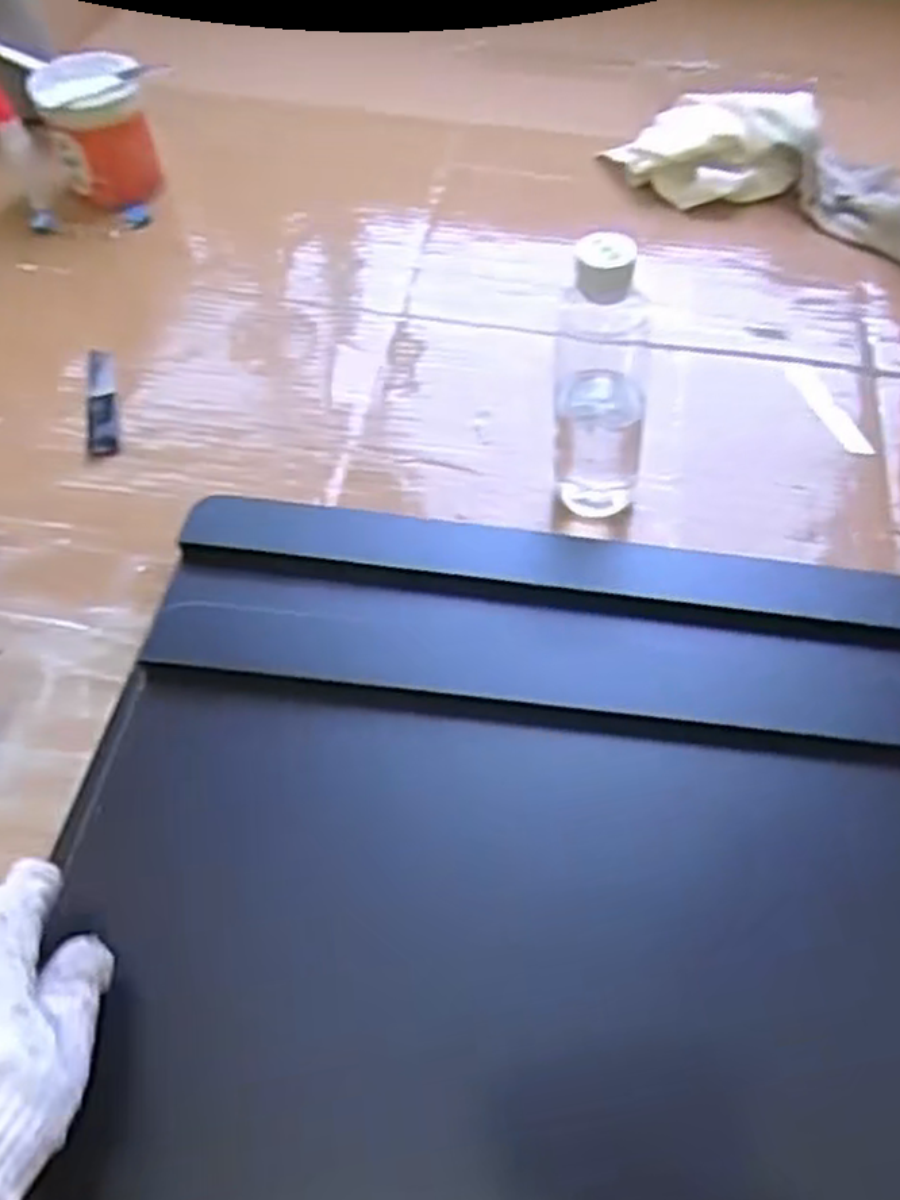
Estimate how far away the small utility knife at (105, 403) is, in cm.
71.1
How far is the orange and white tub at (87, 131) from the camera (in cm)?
83.1
